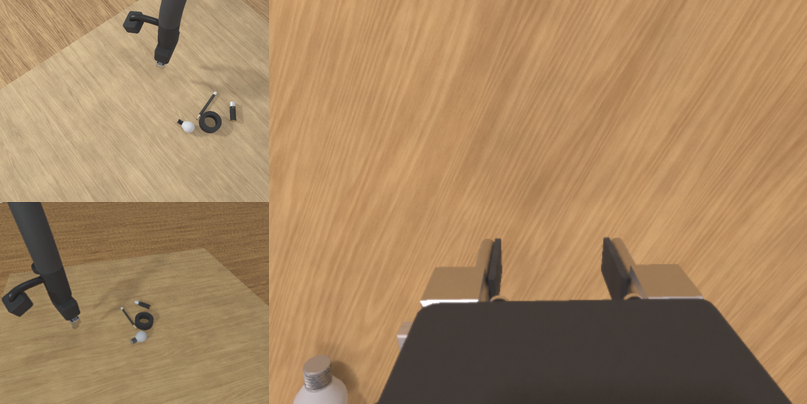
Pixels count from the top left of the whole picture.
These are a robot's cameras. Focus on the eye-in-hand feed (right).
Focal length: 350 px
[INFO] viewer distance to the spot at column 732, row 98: 0.177 m
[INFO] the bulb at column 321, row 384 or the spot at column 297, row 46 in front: the spot at column 297, row 46
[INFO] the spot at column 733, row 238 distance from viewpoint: 0.210 m
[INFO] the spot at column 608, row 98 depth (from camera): 0.170 m
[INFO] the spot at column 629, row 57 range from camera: 0.164 m
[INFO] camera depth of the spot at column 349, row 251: 0.188 m
